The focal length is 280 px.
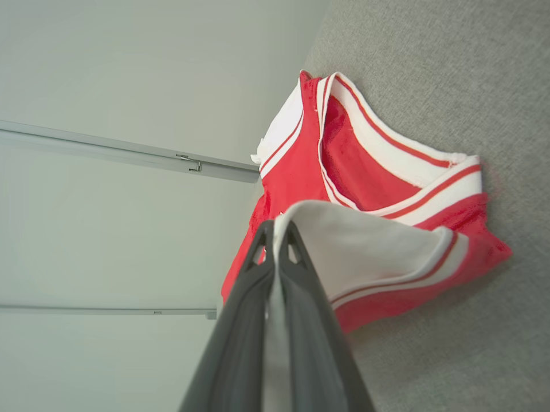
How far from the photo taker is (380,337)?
0.18 meters

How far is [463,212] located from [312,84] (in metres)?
0.18

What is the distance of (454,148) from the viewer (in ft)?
0.47

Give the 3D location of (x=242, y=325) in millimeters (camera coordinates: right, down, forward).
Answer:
(-7, 27, 64)

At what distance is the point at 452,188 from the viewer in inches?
5.56

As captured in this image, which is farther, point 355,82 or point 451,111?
point 355,82

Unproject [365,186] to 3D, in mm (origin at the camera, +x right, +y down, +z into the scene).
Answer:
(62, -13, 197)

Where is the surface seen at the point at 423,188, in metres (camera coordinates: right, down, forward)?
(0.081, -0.010, 0.156)

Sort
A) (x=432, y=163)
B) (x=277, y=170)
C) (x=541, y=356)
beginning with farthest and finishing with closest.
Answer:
(x=277, y=170)
(x=432, y=163)
(x=541, y=356)

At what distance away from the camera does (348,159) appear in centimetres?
21.5

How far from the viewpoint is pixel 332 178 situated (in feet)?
0.75

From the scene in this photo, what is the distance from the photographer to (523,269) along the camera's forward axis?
4.60 inches

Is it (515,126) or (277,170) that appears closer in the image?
(515,126)

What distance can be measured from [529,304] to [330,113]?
0.18 m

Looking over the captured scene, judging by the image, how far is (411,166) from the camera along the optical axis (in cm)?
16.4

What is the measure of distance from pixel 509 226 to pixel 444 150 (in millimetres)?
47

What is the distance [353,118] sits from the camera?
0.21 metres

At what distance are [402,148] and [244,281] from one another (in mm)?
136

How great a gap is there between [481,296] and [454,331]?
0.078ft

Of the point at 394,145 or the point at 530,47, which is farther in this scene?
the point at 394,145

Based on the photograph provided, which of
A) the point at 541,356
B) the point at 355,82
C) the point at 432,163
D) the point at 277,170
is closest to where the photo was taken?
the point at 541,356

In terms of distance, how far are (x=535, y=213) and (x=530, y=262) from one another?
20 millimetres

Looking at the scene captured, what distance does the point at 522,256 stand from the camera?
0.12 metres
